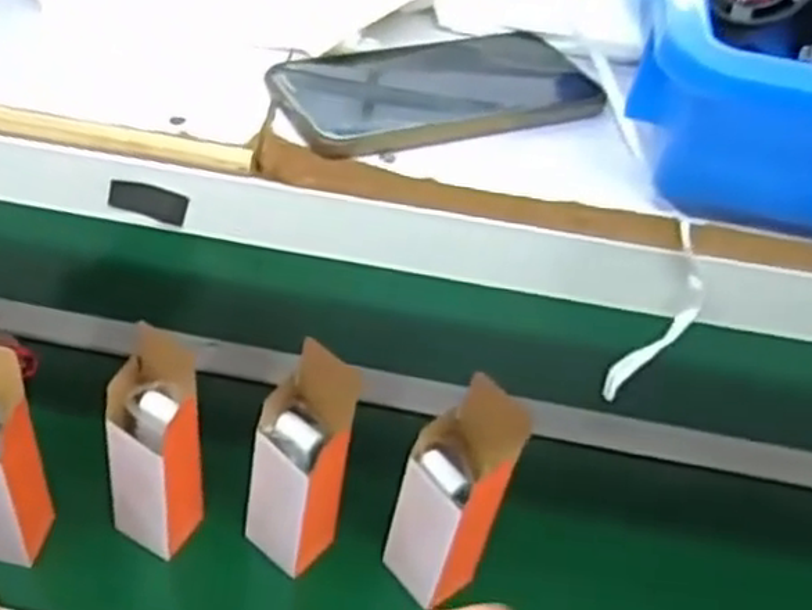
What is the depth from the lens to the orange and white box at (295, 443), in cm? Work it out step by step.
Opposite edges: (319, 342), (280, 569)
True size across the line of sight ≈ 20.1 cm
Size in the image = sqrt((319 - 280)^2 + (569 - 342)^2) = 230 px
Focal length ≈ 920 px
Depth = focal length * true size / size in the image = 920 * 20.1 / 230 = 80.4 cm
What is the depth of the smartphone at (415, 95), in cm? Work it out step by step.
Opposite edges: (283, 114), (585, 73)
True size across the line of sight ≈ 15.3 cm
Size in the image = sqrt((585 - 283)^2 + (114 - 73)^2) = 305 px
Depth = focal length * true size / size in the image = 920 * 15.3 / 305 = 46.2 cm
